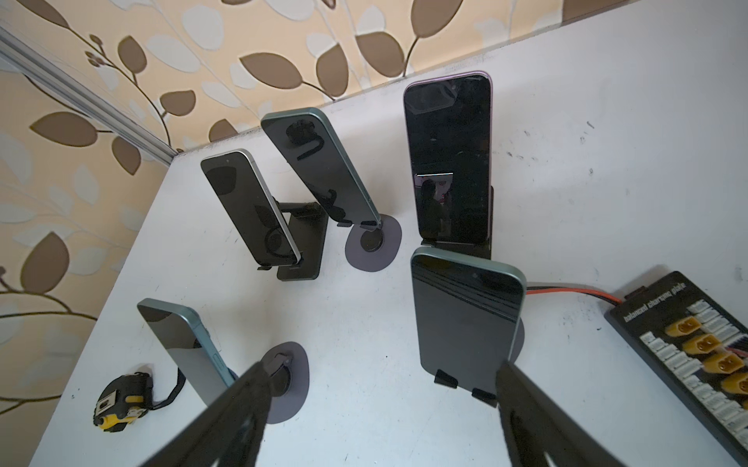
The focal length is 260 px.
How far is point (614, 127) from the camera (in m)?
0.319
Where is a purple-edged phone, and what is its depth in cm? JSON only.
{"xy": [448, 104], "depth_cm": 21.1}
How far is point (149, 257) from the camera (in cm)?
54.4
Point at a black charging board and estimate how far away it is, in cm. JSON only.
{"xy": [663, 304], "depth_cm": 22.3}
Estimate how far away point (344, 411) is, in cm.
29.1
